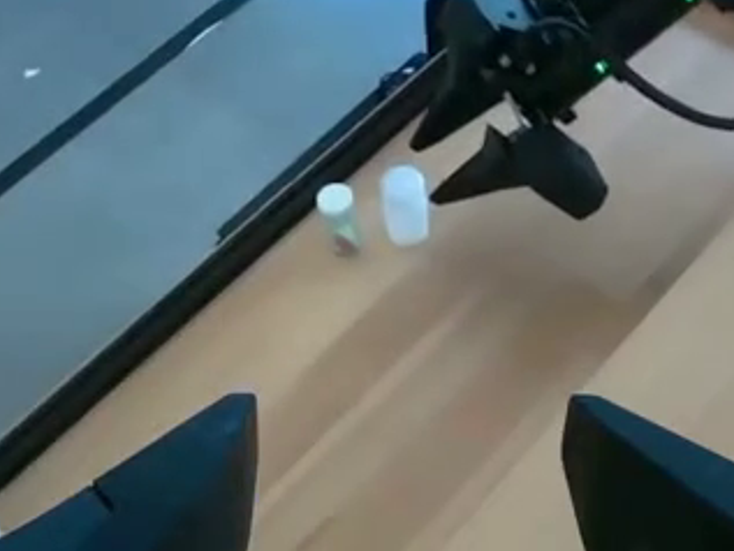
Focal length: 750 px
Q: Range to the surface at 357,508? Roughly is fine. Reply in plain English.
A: From where the picture was taken, the surface at 357,508 is about 49 cm away.
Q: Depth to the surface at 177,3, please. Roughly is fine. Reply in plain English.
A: The camera's distance to the surface at 177,3 comes out to 220 cm.
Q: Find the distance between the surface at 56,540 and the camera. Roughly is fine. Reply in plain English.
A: The camera sees the surface at 56,540 at a depth of 6 cm.
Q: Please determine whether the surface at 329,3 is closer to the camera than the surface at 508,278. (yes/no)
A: no
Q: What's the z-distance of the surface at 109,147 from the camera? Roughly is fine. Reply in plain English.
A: The surface at 109,147 sits 191 cm from the camera.
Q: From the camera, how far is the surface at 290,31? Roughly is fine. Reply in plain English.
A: From the viewpoint of this photo, the surface at 290,31 is 207 cm away.
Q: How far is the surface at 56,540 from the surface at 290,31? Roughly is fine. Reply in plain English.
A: The surface at 56,540 and the surface at 290,31 are 213 cm apart.
